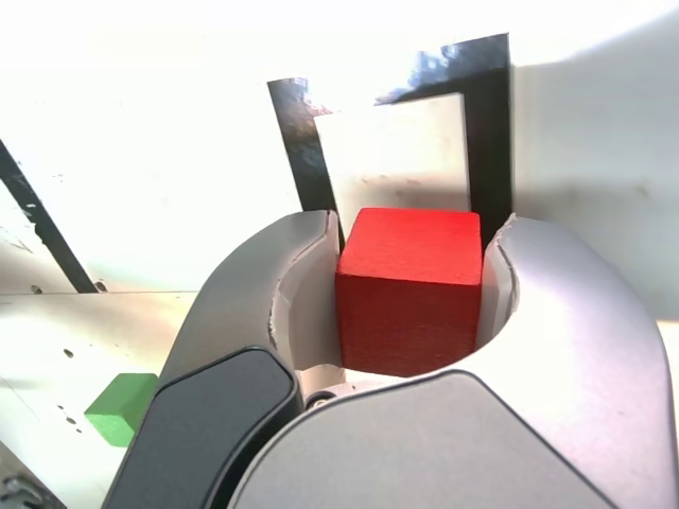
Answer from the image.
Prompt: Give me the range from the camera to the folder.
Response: Not in view.

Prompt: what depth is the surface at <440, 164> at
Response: 17.6 centimeters.

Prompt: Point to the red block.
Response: <408, 290>

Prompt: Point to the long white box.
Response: Not visible.

